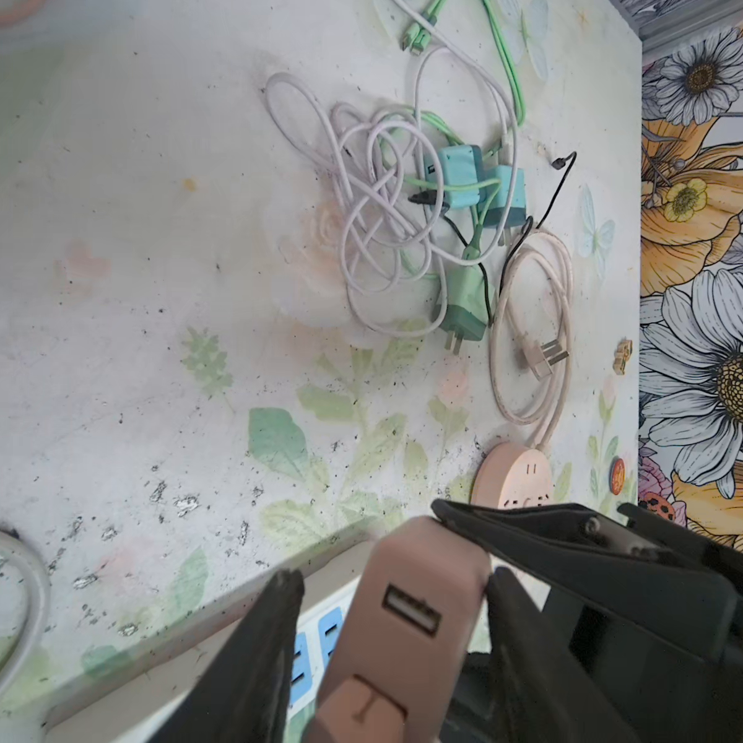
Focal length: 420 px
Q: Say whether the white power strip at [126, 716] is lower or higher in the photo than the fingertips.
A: Lower.
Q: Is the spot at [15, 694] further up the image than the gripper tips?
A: No.
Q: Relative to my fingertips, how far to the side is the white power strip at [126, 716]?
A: 0.114 m to the left.
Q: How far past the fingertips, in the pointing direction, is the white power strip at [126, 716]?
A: 0.036 m.
